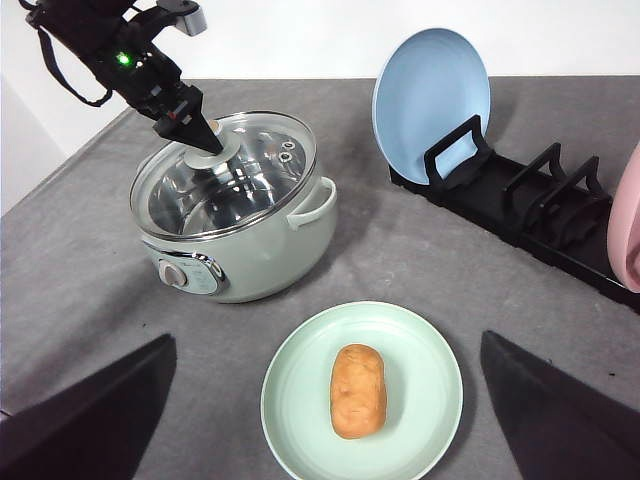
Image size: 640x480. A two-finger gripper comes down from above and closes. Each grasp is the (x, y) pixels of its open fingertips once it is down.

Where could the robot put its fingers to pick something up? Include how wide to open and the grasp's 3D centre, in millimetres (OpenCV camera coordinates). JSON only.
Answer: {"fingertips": [[325, 395], [397, 390]], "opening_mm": 72, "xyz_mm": [32, 151, 443]}

